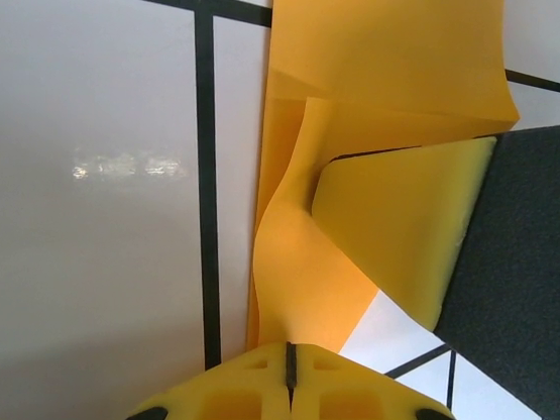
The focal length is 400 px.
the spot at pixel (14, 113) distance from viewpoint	6.2 centimetres
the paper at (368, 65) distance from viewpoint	10.4 centimetres
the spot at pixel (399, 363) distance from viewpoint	13.0 centimetres
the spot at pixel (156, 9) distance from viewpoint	7.2 centimetres
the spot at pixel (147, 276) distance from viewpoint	7.7 centimetres
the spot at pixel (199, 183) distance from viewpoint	8.1 centimetres
